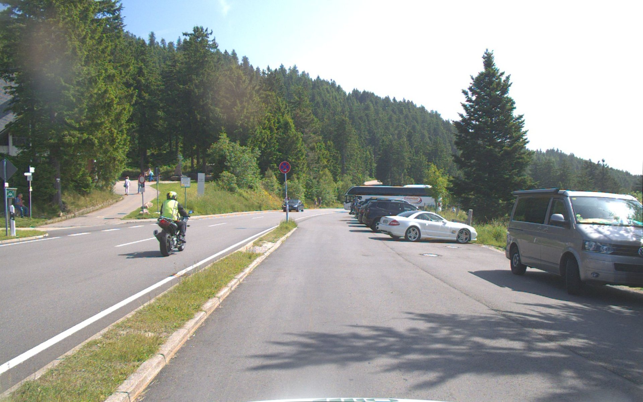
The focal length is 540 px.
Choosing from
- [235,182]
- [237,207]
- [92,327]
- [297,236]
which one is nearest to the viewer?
[92,327]

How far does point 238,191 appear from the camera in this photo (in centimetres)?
6700

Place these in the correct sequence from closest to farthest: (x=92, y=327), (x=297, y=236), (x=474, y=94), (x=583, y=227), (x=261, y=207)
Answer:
(x=92, y=327), (x=583, y=227), (x=297, y=236), (x=474, y=94), (x=261, y=207)

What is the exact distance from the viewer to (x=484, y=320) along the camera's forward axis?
23.4 ft

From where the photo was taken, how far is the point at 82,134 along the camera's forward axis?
37.4 meters

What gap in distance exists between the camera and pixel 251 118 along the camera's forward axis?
79.9m

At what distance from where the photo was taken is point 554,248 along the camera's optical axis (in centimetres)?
1114

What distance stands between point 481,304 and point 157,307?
4763mm

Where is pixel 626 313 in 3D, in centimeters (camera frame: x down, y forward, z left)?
(171, 841, -467)

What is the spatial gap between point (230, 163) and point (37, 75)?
33503mm

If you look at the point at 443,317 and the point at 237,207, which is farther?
the point at 237,207

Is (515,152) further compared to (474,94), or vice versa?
(474,94)

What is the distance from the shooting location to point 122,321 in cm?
619

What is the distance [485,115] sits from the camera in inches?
1438

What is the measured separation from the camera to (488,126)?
36.4 meters

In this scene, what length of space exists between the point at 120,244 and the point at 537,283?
12.4 m

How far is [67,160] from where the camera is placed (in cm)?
3920

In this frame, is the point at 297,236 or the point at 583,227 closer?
the point at 583,227

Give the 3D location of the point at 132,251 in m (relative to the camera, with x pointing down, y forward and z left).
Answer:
(1.45, 15.31, 5.51)

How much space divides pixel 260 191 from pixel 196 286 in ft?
230

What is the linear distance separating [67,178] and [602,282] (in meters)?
38.1

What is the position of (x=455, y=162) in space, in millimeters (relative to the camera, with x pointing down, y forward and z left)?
(-2358, 38238, -9134)

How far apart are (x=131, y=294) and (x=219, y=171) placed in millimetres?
62420
